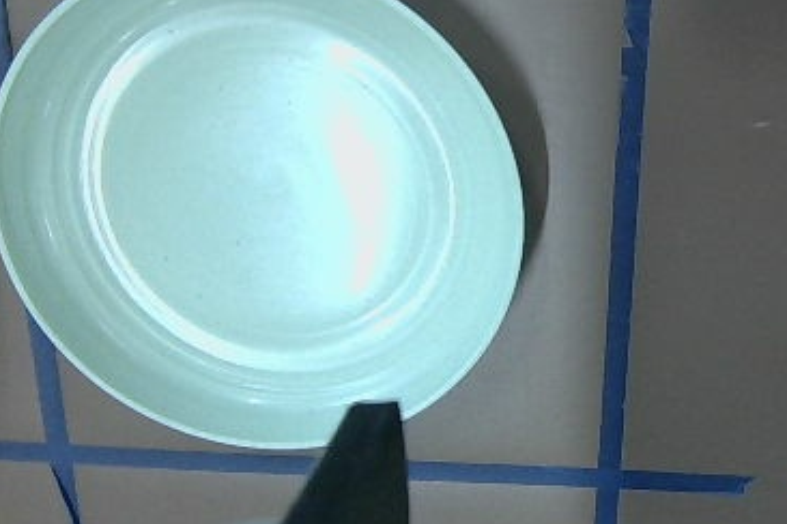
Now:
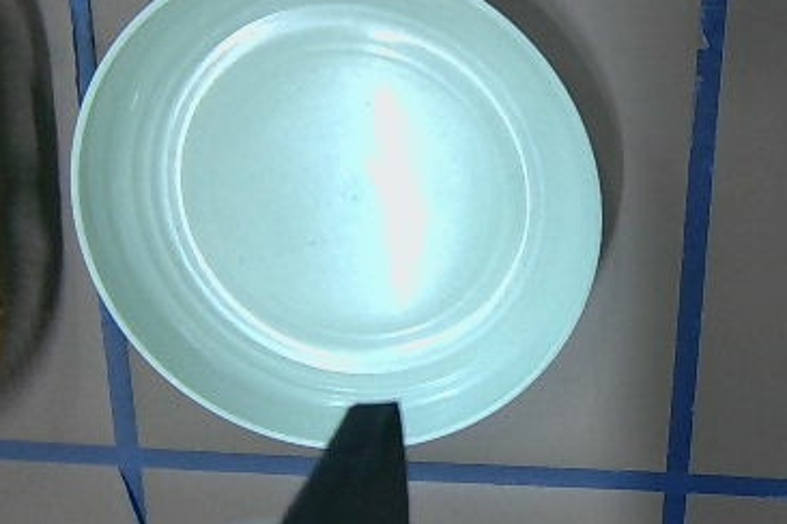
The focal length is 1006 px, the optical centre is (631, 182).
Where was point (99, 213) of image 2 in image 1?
[18, 213]
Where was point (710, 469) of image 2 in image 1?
[642, 465]
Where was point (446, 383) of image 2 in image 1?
[373, 381]
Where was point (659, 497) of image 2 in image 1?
[590, 492]
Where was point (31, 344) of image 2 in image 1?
out of view
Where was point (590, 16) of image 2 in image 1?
[512, 15]
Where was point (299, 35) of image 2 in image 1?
[217, 34]
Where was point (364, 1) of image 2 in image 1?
[280, 0]
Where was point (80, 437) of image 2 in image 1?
[11, 434]
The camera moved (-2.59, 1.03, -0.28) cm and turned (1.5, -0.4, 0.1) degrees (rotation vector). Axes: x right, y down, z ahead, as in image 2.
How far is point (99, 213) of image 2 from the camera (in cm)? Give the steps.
Same point in image 1: (18, 213)
Lens distortion: small
Corrected for the turn = (18, 213) rotated by (-1.5, 0.4, -0.1) degrees = (27, 240)
Disparity in x = 27 - 99 = -72 px
Pixels from centre = 27 - 631 = -604 px
Depth = (focal length * move right - pixels from centre * move ahead) / disparity = (1006 * (-2.59) - (-604) * (-0.28)) / (-72) = (-2605.54 - 169.12) / (-72) = -2774.66 / (-72) = 38.5 cm
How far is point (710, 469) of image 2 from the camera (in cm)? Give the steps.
Same point in image 1: (642, 465)
Lens distortion: small
Corrected for the turn = (642, 465) rotated by (-1.5, 0.4, -0.1) degrees = (650, 494)
Disparity in x = 650 - 710 = -60 px
Pixels from centre = 650 - 631 = 19 px
Depth = (focal length * move right - pixels from centre * move ahead) / disparity = (1006 * (-2.59) - 19 * (-0.28)) / (-60) = (-2605.54 - (-5.32)) / (-60) = -2600.22 / (-60) = 43.3 cm
